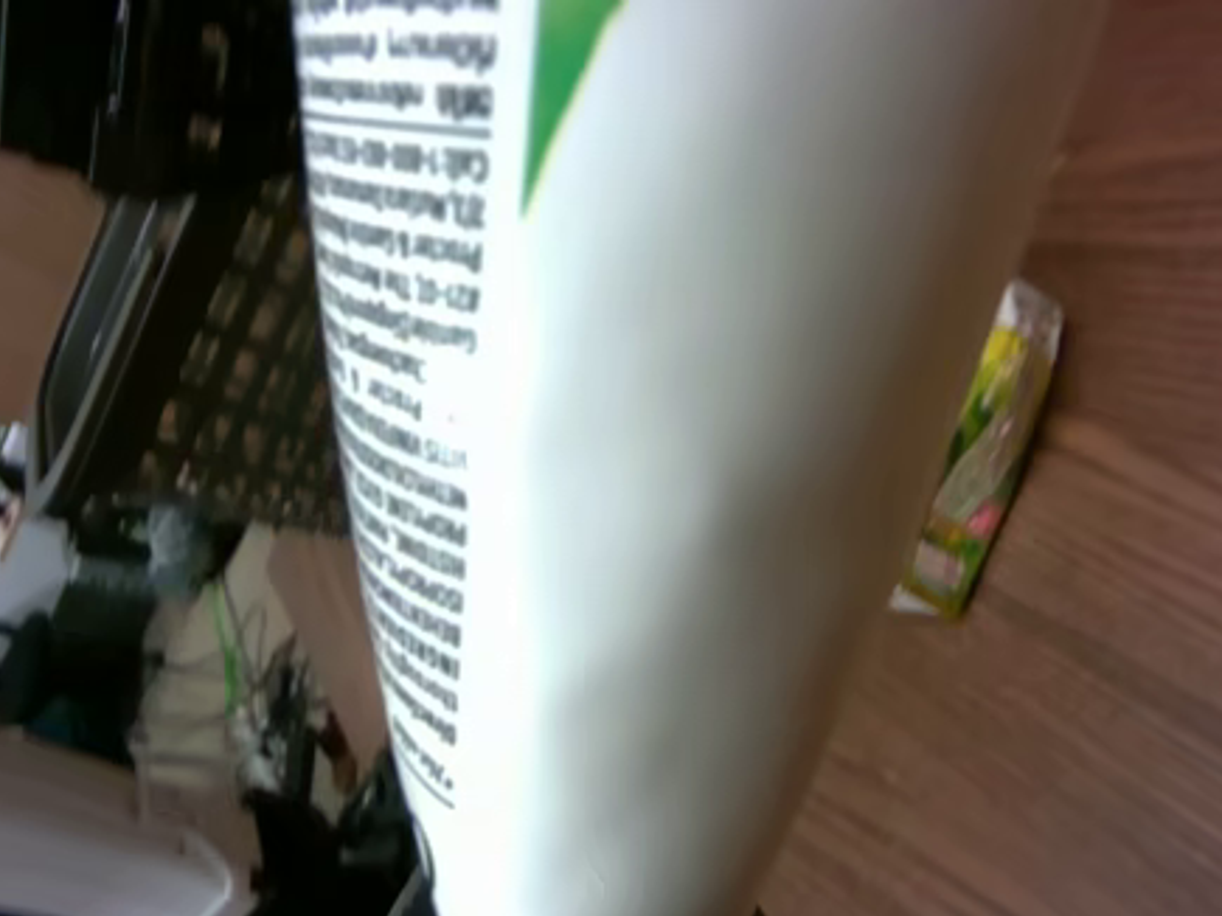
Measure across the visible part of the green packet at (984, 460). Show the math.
Actual span ≈ 13.4 cm
Edges: (929, 612), (1045, 296)
Apparent span = sqrt((1045 - 929)^2 + (612 - 296)^2) = 337 px
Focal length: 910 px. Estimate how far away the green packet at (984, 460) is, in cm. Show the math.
Depth = focal length * actual span / apparent span = 910 * 13.4 / 337 = 36.2 cm
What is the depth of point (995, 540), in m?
0.37
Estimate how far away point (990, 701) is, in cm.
35.4
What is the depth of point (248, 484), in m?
0.55
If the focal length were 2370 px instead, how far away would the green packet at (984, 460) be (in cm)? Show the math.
Depth = focal length * actual span / apparent span = 2370 * 13.4 / 337 = 94.2 cm
